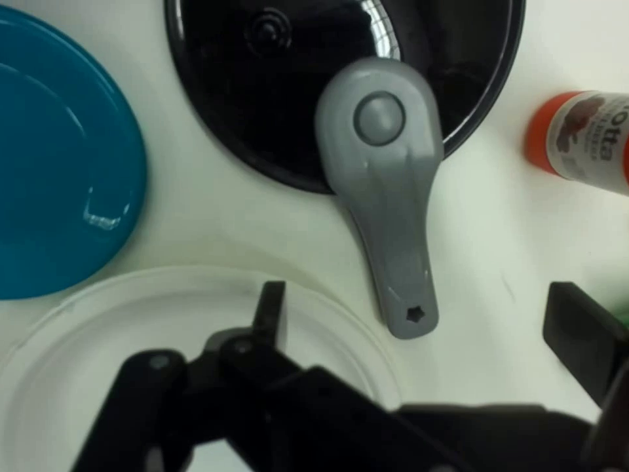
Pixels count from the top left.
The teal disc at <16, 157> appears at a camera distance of 16.6cm.
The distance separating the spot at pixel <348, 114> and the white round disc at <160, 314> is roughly 10.7cm.
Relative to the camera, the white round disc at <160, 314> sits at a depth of 19.3cm.
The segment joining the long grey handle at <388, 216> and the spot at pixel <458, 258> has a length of 4.9cm.
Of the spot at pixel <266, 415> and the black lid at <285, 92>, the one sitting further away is the black lid at <285, 92>.
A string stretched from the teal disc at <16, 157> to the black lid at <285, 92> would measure 9.4cm.
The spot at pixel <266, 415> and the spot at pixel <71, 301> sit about 11.5cm from each other.
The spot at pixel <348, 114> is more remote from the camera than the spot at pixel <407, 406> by 5.9cm.
